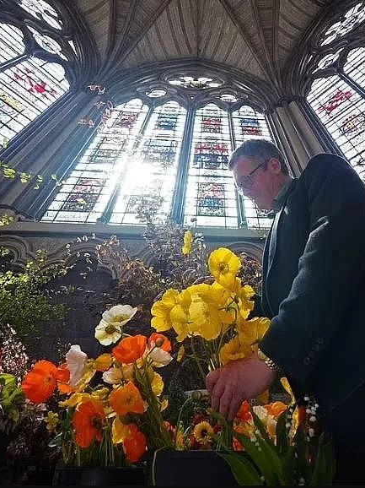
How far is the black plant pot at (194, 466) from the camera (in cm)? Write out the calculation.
Opposite edges: (151, 471), (231, 471)
Physical size ≈ 14.9 cm
Apparent size = 231 − 151 = 80 px
Focal length ≈ 360 px
Depth = focal length × physical size ÷ apparent size = 360 × 14.9 ÷ 80 = 67.0 cm
